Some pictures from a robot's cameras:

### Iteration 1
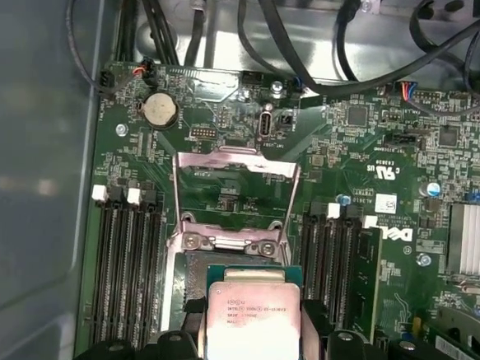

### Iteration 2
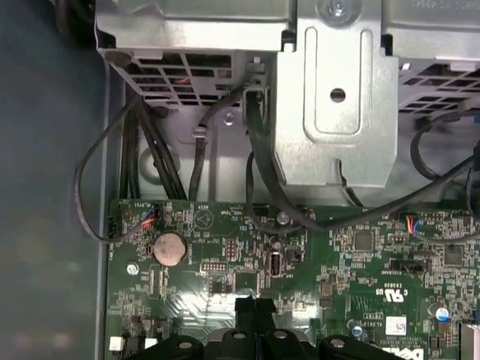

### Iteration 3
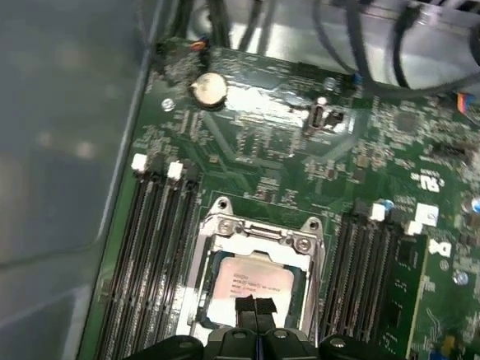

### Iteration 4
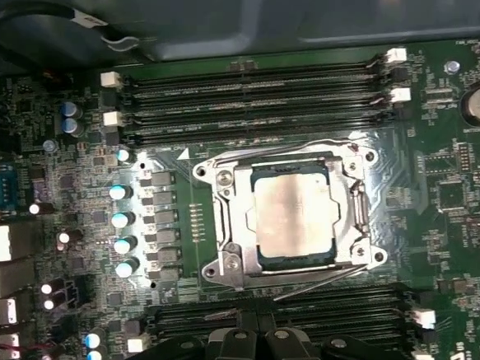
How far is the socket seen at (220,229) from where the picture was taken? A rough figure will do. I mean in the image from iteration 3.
I'd say 7 inches.
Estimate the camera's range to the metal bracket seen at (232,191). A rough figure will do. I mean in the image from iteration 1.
The camera is 8 inches from the metal bracket seen at (232,191).
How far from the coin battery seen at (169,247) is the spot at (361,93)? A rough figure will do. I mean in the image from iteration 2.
Looks like 5 inches.
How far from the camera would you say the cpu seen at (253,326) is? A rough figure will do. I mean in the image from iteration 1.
6 inches, roughly.
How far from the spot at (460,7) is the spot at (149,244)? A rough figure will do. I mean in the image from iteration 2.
My estimate is 8 inches.
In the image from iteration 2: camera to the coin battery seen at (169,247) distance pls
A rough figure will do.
I'd say 8 inches.
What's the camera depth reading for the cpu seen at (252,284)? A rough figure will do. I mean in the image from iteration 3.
Somewhere near 7 inches.
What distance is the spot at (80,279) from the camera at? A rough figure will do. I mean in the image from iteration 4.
The camera is 7 inches from the spot at (80,279).
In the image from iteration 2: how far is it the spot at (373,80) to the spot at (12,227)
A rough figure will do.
They're about 6 inches apart.
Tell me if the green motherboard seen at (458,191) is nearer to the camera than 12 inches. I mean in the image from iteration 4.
Yes
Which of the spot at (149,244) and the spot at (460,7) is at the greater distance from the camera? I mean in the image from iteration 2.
The spot at (149,244), I'd say.
